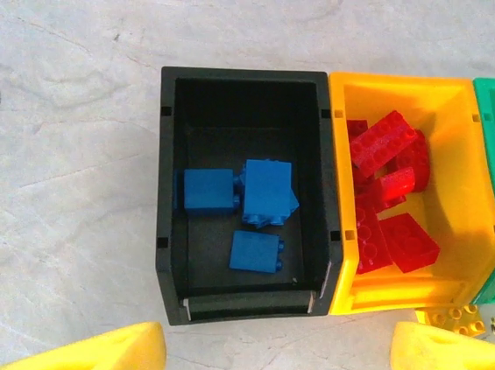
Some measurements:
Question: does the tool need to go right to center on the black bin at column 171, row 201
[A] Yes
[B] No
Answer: [B] No

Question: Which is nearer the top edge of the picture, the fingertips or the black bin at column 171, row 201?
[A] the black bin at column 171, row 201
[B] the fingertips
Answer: [A] the black bin at column 171, row 201

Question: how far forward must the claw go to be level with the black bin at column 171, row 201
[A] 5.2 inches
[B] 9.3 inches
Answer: [A] 5.2 inches

